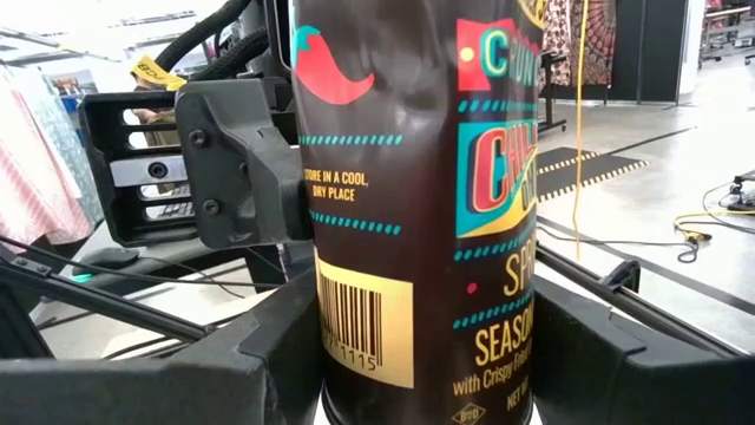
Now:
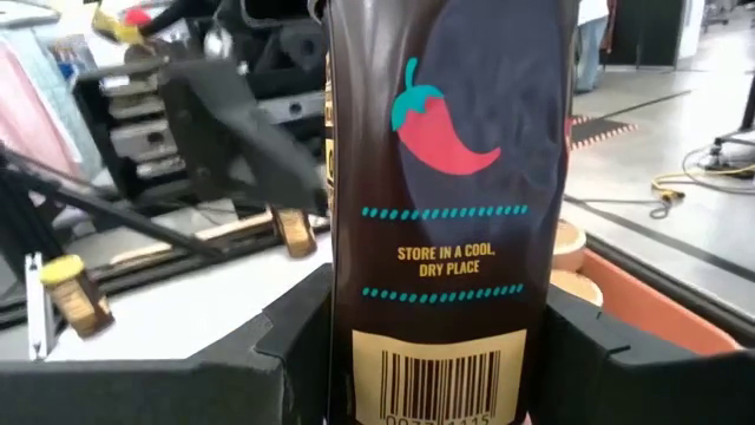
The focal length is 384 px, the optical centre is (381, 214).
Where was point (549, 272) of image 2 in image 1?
moved
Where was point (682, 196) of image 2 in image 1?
[709, 238]
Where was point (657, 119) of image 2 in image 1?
[667, 156]
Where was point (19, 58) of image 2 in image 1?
[24, 96]
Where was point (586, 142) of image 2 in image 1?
[598, 179]
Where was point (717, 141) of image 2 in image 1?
[737, 179]
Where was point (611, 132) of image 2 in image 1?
[622, 169]
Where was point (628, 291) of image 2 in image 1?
out of view
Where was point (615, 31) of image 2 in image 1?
[613, 67]
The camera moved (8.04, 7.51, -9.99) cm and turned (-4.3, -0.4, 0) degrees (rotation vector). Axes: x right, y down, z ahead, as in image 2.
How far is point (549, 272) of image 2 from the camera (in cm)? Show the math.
Same point in image 1: it moved, so can't triangulate
Depth by eye ≈ 7.4 cm
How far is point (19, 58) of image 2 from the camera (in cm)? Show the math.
Same point in image 1: (24, 96)
Lens distortion: small
Without the rotation = (24, 96) rotated by (4.3, 0.4, 0) degrees = (20, 65)
Shift in y = 65 − 58 = 7 px, too small to triangulate
Depth by eye ≈ 284.2 cm
